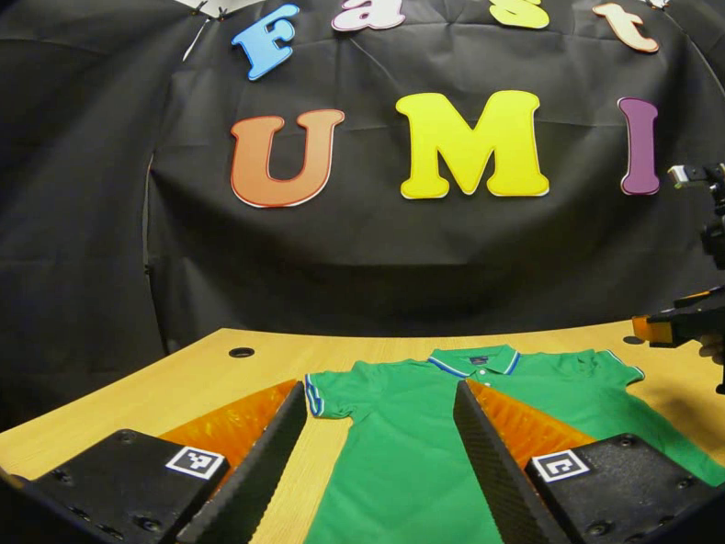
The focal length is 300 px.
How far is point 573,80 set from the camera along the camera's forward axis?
413 mm

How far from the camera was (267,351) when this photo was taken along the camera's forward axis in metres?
0.574

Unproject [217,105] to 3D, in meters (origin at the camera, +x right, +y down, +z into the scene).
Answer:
(-0.443, -0.548, 0.659)

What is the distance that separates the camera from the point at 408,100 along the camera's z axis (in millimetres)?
587

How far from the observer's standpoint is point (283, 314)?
0.727 m

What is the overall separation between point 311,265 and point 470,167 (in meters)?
0.442

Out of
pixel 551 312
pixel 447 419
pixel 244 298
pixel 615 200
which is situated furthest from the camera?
pixel 244 298

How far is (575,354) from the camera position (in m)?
0.405

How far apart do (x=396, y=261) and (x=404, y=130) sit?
1.165ft

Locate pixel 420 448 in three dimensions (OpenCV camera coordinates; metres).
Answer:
(0.057, 0.218, 0.261)

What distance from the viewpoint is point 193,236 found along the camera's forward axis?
0.715 m

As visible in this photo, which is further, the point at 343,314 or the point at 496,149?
the point at 343,314

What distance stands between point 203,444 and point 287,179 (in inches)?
27.21

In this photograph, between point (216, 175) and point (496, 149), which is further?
point (216, 175)

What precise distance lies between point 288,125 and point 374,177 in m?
0.291

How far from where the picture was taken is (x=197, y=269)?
73.4 cm

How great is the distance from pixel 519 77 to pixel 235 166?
0.756 m

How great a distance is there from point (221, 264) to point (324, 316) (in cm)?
31.9

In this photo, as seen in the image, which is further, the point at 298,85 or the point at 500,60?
the point at 298,85

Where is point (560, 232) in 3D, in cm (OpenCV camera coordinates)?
(43.4, -10.1, 54.1)

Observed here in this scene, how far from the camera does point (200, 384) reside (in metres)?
0.402

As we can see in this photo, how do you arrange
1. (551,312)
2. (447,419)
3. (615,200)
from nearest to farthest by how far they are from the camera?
1. (447,419)
2. (615,200)
3. (551,312)

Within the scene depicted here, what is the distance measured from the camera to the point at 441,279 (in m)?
0.644
